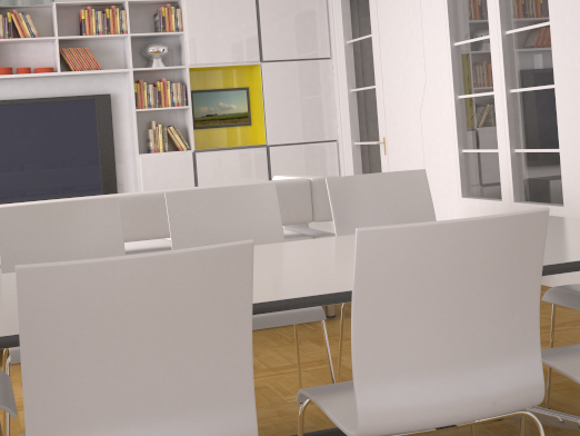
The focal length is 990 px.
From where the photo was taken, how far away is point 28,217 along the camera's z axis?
3.88 metres

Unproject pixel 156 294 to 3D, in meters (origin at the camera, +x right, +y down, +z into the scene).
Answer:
(-0.26, 0.15, 1.97)

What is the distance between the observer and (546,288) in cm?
644

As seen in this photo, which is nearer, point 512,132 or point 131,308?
point 131,308

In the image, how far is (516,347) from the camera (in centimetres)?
232

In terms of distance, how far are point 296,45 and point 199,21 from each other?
1.00m

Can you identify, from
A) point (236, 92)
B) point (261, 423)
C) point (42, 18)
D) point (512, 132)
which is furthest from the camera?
point (236, 92)

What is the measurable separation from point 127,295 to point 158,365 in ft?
0.58

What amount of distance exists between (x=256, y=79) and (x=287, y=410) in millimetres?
6083

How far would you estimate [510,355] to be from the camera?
2313 mm

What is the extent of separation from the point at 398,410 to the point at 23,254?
2068 millimetres

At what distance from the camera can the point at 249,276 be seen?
206 cm

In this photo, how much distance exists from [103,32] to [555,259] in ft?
23.2

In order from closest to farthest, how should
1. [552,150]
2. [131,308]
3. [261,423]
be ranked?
[131,308], [261,423], [552,150]

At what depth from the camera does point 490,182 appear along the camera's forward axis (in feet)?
23.5

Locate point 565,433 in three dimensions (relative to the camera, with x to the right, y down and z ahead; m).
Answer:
(0.98, 0.76, 3.59)

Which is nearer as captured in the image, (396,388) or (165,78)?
(396,388)

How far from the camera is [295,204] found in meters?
5.78

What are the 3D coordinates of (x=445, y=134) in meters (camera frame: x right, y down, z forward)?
(1.21, -0.66, 7.67)

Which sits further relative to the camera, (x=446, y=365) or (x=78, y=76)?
(x=78, y=76)

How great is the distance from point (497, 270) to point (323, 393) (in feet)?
1.92

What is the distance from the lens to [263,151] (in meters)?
9.67

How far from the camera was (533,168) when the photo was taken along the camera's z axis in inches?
259
